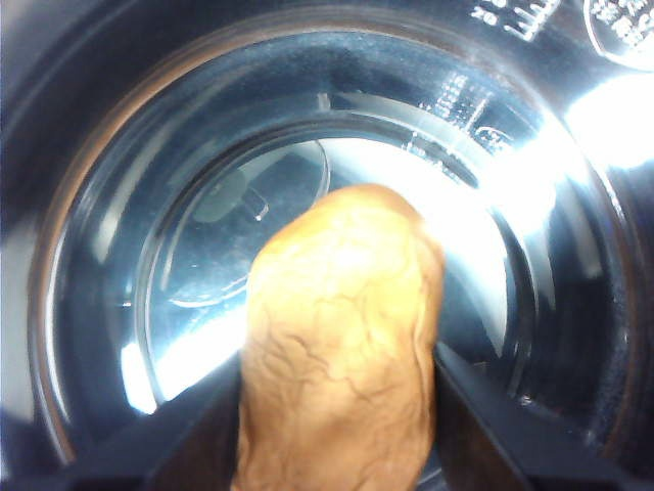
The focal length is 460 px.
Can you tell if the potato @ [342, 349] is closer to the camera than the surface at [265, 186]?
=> Yes
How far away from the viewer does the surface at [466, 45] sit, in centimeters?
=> 13.4 centimeters
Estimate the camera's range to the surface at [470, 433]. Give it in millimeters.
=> 87 millimeters
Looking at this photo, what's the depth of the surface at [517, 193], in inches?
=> 6.0 inches
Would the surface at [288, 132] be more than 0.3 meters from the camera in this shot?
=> No
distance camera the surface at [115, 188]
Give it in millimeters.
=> 155 millimeters
